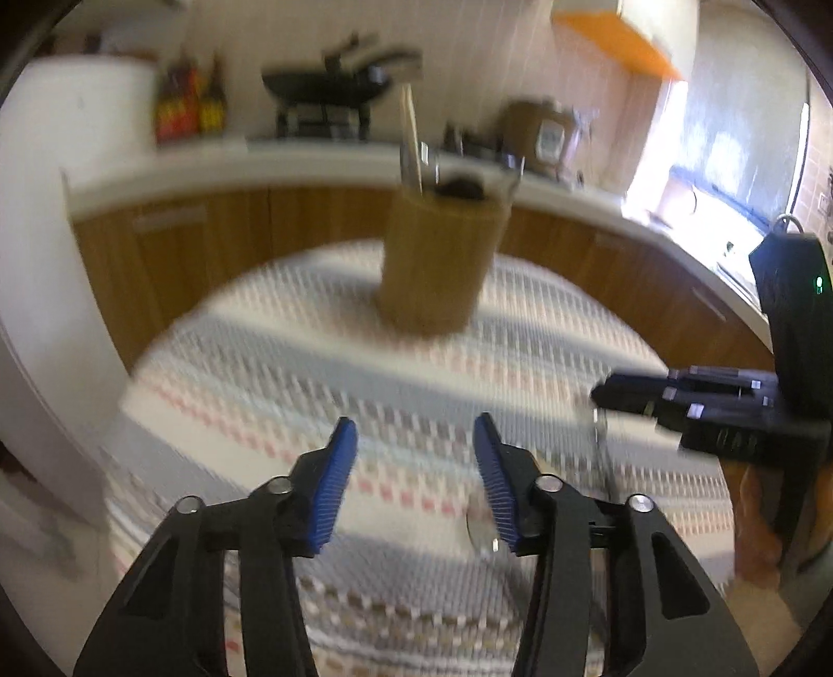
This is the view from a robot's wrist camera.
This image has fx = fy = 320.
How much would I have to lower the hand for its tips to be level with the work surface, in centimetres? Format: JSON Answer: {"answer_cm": 7.1}
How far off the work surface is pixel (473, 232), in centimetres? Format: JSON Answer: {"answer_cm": 10.3}
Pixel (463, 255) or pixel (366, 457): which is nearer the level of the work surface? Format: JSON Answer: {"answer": "pixel (366, 457)"}
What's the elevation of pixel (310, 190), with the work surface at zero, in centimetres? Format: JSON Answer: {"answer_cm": 2.9}
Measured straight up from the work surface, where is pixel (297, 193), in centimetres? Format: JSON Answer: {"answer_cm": 2.4}
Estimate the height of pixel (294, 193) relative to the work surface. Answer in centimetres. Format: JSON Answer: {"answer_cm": 2.4}
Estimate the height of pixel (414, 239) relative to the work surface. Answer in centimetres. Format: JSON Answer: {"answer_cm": 8.7}
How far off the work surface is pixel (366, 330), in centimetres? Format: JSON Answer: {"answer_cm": 0.0}
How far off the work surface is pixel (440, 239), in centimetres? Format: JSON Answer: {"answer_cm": 9.4}
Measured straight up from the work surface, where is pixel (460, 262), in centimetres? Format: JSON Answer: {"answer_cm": 7.8}
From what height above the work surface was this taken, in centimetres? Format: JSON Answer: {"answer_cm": 18.4}
